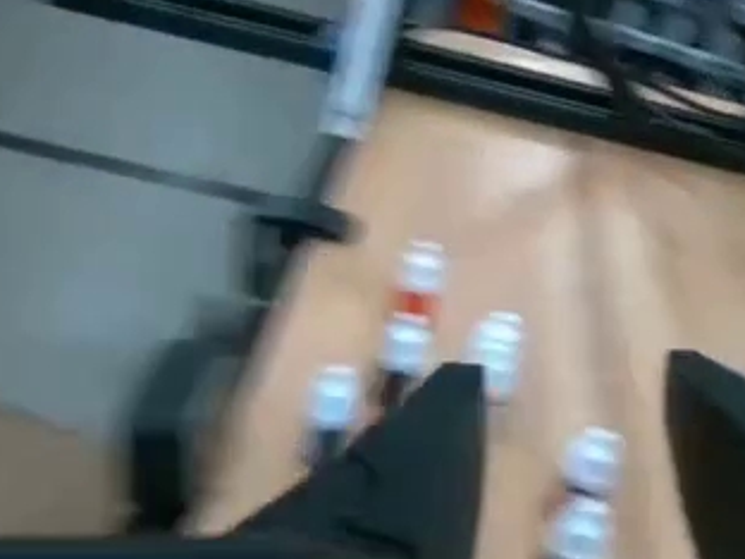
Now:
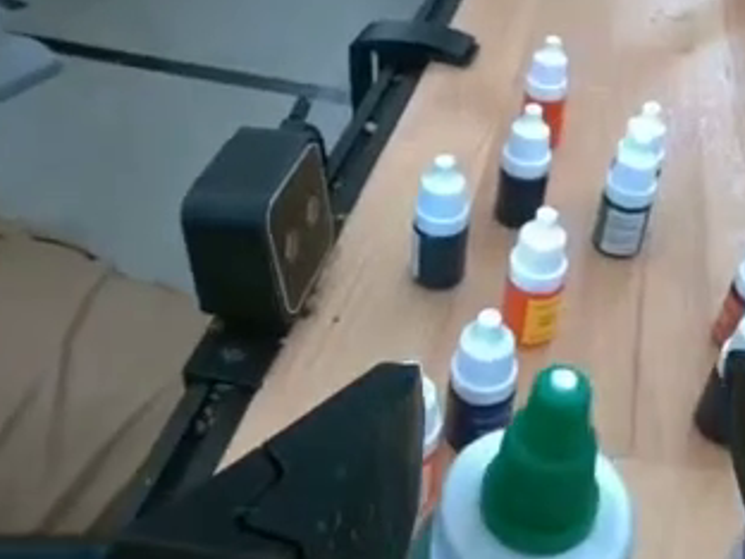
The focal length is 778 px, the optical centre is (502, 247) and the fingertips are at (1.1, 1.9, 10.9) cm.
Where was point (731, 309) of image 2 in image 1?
[564, 492]
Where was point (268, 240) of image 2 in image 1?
[184, 442]
